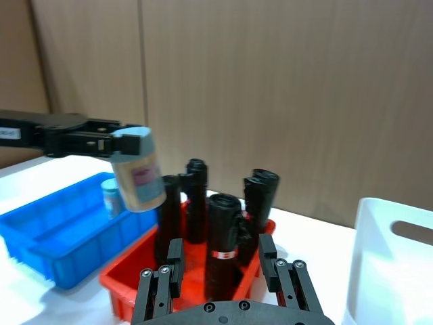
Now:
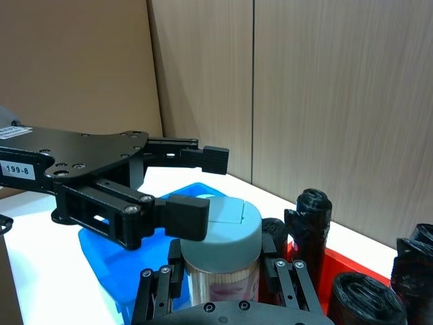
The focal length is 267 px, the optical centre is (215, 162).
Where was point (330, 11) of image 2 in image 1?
[198, 37]
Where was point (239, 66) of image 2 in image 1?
[131, 73]
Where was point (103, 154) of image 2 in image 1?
[67, 122]
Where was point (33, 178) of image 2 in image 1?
[19, 137]
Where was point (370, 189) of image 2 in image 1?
[236, 162]
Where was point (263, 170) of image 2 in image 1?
[159, 160]
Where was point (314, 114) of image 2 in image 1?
[194, 111]
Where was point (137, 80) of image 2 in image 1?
[23, 81]
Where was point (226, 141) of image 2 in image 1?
hidden
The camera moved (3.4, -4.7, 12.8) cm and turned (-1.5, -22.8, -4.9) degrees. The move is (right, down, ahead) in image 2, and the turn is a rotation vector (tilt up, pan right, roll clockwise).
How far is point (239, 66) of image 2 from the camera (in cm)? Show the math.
Match in image 1: (131, 73)
Lens distortion: small
Corrected for the turn = (131, 73) rotated by (1.5, 22.8, 4.9) degrees = (247, 66)
Shift in x = 247 - 239 = 8 px, too small to triangulate
Depth ~ 59.2 cm
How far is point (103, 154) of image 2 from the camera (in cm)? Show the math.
Match in image 1: (67, 122)
Lens distortion: small
Corrected for the turn = (67, 122) rotated by (1.5, 22.8, 4.9) degrees = (189, 113)
Shift in x = 189 - 103 = 86 px
Pixels from centre = 189 - 215 = -26 px
Depth = (focal length * move right - pixels from centre * move ahead) / shift = (267 * 3.4 - (-26) * 12.8) / 86 = (907.8 - (-332.8)) / 86 = 1240.6 / 86 = 14.4 cm
